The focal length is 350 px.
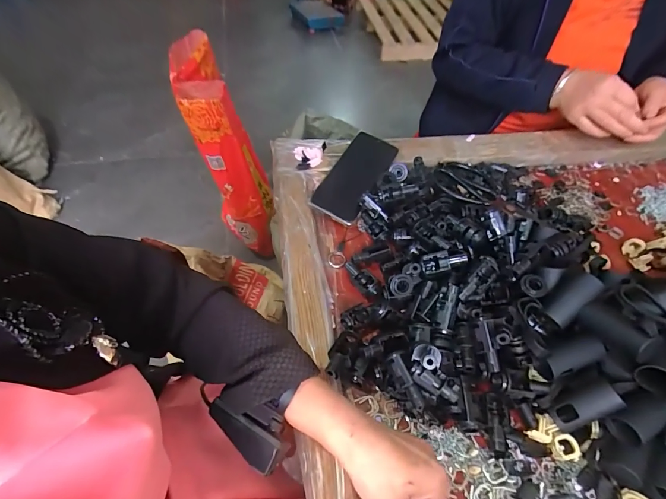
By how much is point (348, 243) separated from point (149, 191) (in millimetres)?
1552

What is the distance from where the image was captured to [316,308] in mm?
406

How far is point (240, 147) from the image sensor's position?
37.06 inches

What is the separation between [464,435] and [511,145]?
1.523ft

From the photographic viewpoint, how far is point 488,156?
1.907ft

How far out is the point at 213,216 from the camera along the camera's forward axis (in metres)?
1.67

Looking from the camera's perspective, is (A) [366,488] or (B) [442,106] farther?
(B) [442,106]

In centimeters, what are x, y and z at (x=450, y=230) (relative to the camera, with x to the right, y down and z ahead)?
(15.0, -2.4, 44.6)

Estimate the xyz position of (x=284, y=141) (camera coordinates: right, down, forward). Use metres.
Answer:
(-0.083, -0.185, 0.608)

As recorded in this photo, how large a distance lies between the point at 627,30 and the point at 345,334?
2.298 feet

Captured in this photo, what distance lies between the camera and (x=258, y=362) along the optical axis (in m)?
0.26

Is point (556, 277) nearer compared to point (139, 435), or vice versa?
point (139, 435)

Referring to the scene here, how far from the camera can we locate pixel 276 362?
0.26 metres

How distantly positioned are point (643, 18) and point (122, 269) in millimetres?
845

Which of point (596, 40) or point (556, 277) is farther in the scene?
point (596, 40)

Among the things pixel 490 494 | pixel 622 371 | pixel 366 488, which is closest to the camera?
pixel 366 488

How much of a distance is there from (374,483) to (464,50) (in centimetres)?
69.8

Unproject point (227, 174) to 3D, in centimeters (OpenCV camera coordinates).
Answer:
(-28.3, -20.1, 94.8)

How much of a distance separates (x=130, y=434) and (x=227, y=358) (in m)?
0.10

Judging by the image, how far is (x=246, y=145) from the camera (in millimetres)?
972

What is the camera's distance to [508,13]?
1.941 ft

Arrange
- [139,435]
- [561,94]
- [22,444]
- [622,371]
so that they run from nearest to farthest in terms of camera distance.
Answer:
[22,444] < [139,435] < [622,371] < [561,94]

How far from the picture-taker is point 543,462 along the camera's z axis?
1.081 feet
